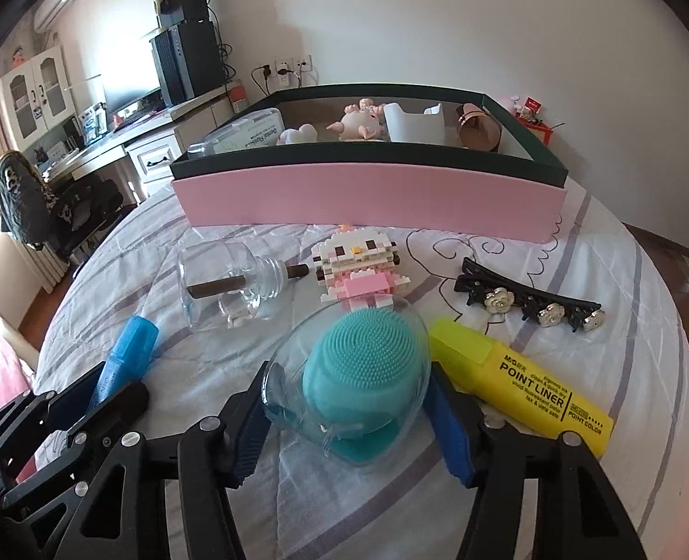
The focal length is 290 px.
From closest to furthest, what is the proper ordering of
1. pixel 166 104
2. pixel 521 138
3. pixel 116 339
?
pixel 116 339
pixel 521 138
pixel 166 104

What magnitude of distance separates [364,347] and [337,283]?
0.154ft

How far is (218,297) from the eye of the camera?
147 millimetres

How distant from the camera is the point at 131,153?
840mm

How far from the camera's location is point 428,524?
72 mm

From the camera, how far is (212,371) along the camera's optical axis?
12.2 cm

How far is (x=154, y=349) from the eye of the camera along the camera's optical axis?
13.2 centimetres

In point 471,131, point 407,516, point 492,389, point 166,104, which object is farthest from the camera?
point 166,104

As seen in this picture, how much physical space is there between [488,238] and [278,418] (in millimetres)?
163

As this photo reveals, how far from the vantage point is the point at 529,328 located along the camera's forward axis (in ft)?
0.401

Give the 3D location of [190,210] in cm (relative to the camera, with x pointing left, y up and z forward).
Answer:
(12.3, 5.7, 20.2)

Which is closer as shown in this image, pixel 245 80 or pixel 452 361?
pixel 452 361

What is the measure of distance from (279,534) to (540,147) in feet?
0.884

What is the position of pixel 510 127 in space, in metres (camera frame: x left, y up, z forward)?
(-0.156, 0.148, 0.212)

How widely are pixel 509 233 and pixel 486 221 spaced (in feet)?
0.066

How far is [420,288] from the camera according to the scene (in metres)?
0.148

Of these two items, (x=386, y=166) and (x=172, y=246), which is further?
(x=172, y=246)

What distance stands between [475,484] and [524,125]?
0.256 m

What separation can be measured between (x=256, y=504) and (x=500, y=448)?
0.292ft

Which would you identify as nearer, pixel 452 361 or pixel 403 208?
pixel 452 361

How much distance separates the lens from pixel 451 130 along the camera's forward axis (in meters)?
0.309

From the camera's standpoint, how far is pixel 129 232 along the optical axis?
8.67 inches

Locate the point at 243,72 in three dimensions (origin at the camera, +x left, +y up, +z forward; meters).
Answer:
(0.489, 1.008, 1.054)
